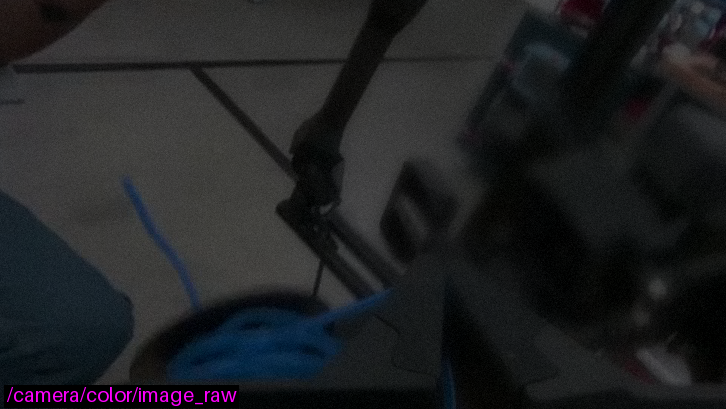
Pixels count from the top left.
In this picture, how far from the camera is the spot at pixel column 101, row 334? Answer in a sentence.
The depth is 73 centimetres.
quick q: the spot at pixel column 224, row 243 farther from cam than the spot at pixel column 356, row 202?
nope
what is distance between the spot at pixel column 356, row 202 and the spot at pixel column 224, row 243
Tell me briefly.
Just about 60 centimetres.
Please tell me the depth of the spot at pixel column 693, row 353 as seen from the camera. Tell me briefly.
24 centimetres from the camera.
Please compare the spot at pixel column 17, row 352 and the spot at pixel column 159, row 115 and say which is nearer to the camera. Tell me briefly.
Closer: the spot at pixel column 17, row 352
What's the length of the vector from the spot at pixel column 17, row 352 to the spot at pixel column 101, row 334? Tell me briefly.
Estimated: 10 centimetres.
